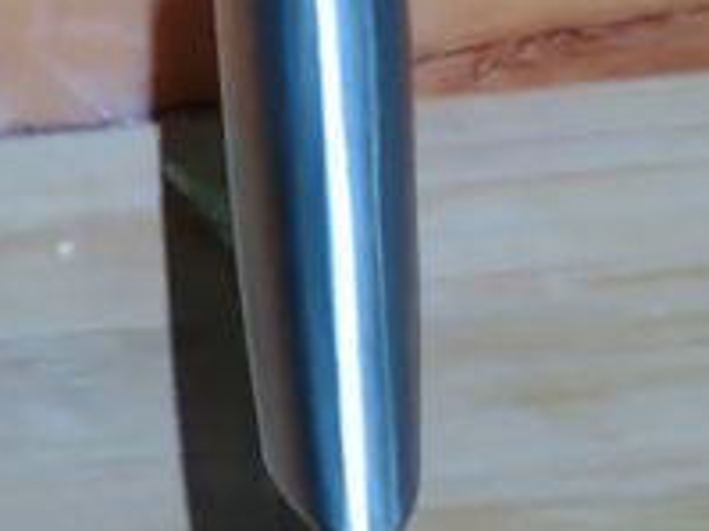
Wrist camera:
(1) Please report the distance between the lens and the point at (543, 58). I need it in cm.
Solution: 32.2 cm
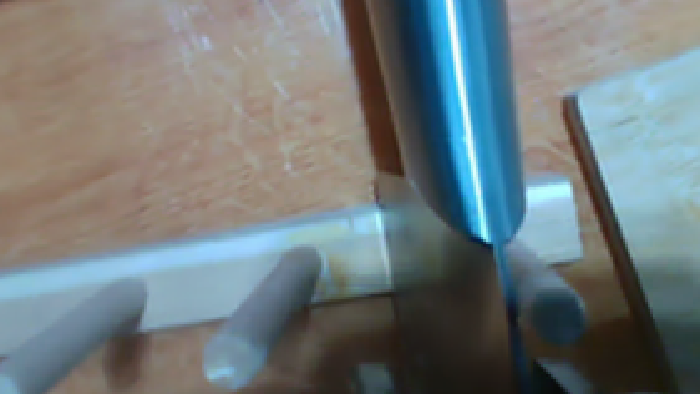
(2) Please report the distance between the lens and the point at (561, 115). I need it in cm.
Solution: 27.7 cm
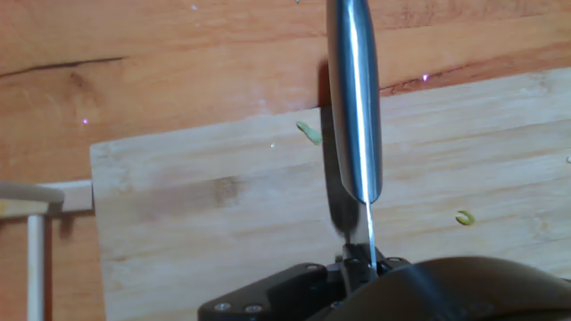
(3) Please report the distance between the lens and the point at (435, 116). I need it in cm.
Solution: 22.1 cm
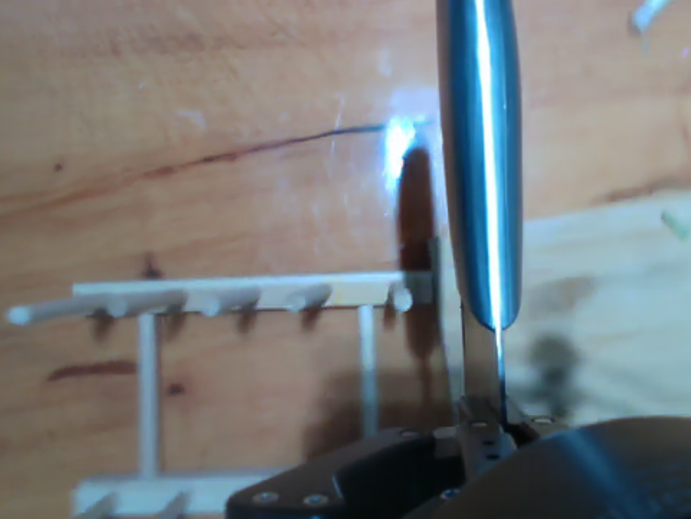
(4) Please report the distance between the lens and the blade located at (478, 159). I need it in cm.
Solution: 17.7 cm
